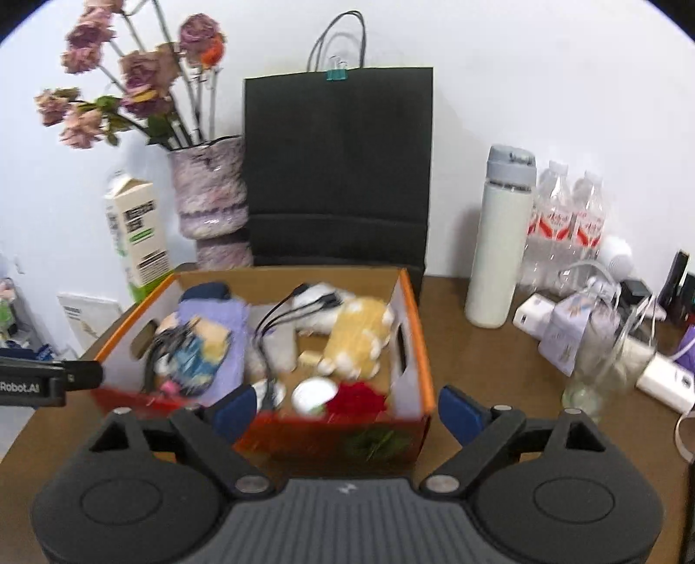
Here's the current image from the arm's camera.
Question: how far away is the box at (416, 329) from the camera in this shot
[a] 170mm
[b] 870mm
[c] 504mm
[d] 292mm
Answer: d

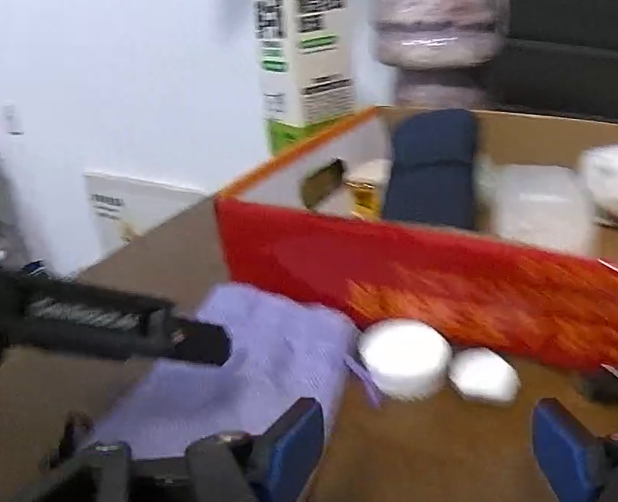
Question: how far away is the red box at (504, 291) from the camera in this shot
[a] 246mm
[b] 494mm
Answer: a

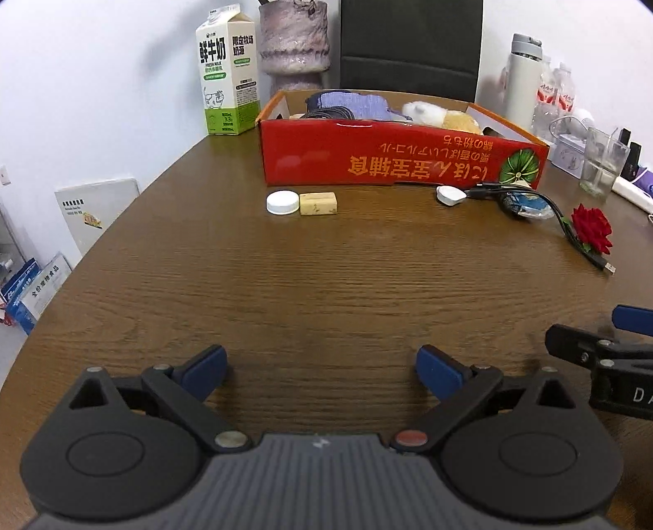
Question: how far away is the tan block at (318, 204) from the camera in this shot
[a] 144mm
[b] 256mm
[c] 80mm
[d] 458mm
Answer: b

